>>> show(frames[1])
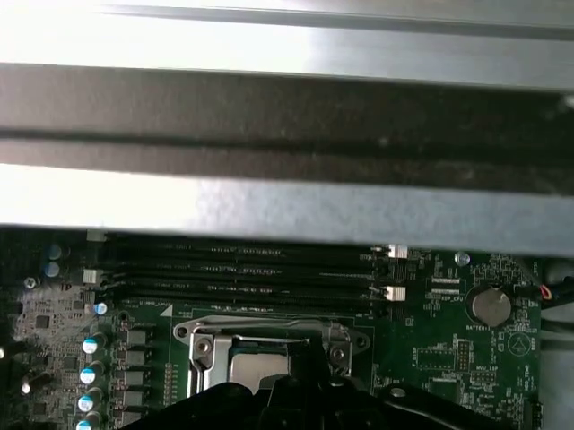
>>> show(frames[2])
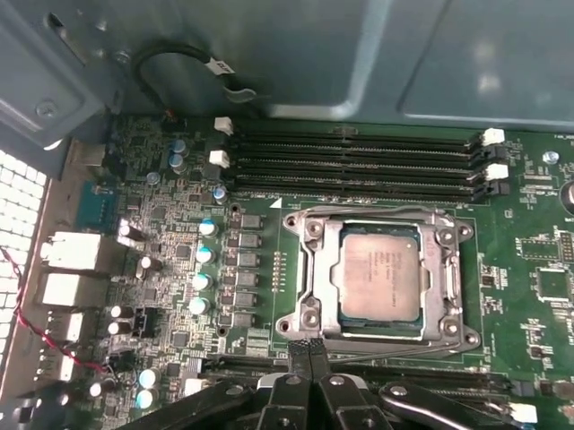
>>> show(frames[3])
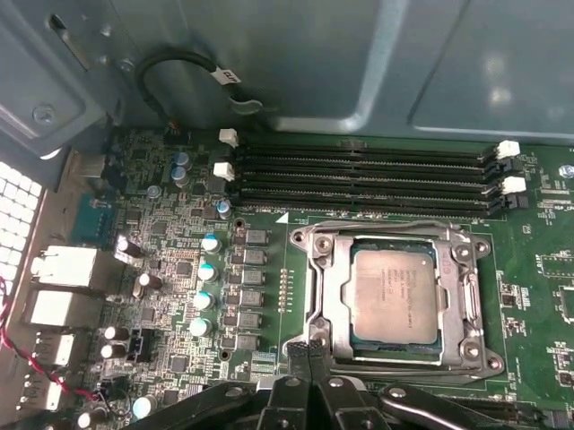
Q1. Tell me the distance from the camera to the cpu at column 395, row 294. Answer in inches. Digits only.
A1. 6.6

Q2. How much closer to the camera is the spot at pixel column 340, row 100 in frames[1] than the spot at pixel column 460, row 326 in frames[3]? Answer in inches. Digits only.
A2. 4.9

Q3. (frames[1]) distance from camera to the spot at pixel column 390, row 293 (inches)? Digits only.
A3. 6.7

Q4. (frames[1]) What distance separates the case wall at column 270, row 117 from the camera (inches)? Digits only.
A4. 1.6

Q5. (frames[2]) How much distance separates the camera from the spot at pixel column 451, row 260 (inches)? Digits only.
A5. 7.2

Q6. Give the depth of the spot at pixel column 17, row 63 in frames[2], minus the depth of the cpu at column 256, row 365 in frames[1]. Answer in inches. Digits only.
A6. -2.1

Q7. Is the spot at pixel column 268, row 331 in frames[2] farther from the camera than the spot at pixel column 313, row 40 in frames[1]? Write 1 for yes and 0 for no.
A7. 0

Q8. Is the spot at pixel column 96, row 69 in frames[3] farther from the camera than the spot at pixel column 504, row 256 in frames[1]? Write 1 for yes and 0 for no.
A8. 0

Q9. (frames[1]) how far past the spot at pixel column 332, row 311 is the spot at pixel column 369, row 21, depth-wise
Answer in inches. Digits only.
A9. 1.4

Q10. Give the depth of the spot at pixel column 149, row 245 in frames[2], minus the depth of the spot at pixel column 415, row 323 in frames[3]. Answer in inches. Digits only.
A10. 1.3

